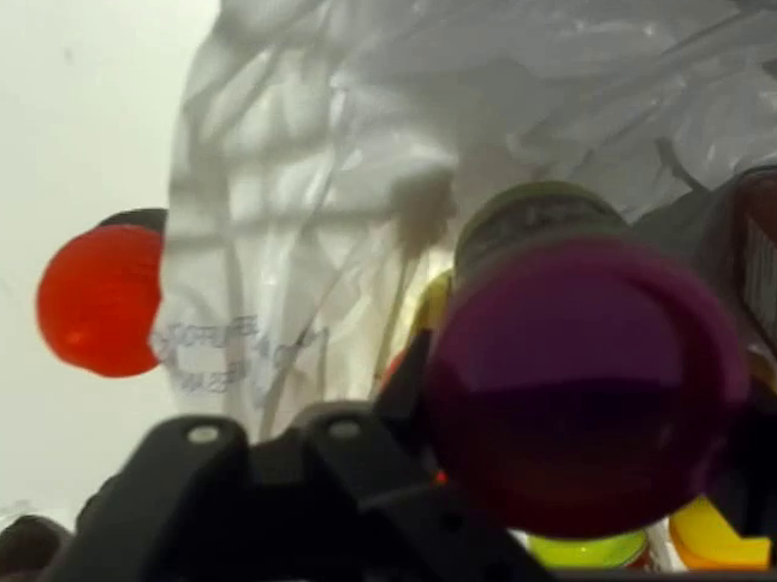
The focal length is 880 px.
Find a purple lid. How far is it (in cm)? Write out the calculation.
Position in the image: (583, 381)
Edge pixels: (445, 310), (720, 443)
Size in pixels = √((720 − 445)² + (443 − 310)²) = 305 px
Real size ≈ 4.9 cm
Distance = focal length × real size ÷ size in pixels = 880 × 4.9 ÷ 305 = 14.1 cm
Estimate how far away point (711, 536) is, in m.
0.26
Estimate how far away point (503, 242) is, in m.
0.16
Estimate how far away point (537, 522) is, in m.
0.14
